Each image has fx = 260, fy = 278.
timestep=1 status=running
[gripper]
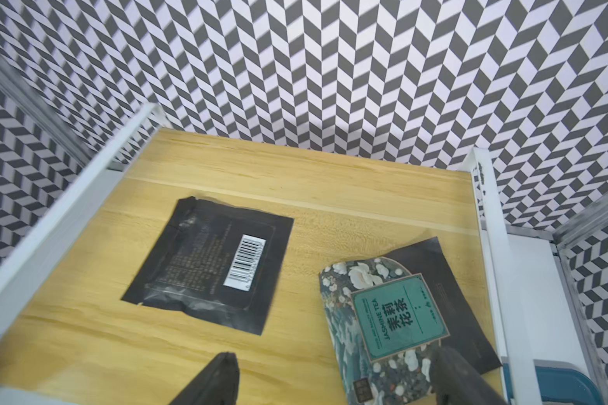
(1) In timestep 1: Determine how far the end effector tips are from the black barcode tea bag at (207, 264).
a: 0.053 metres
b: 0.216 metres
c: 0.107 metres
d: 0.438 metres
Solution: c
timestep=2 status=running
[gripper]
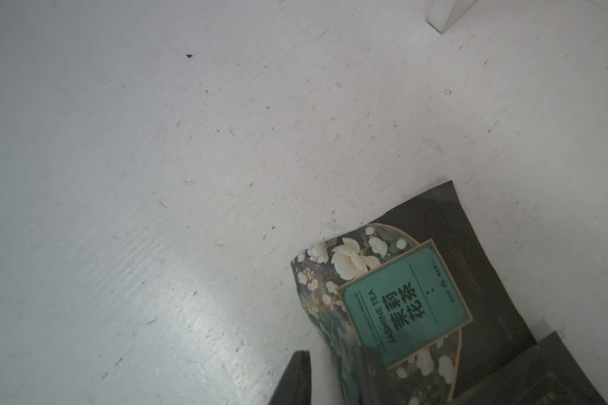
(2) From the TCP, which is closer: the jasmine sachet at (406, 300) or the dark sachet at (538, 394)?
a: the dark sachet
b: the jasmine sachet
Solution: b
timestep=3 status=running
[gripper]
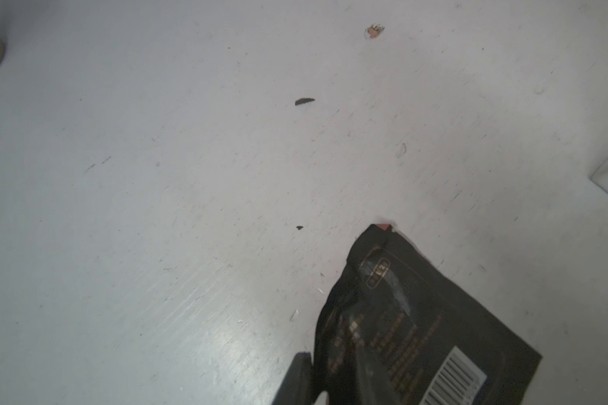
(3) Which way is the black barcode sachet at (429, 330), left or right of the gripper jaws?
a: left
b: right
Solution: b
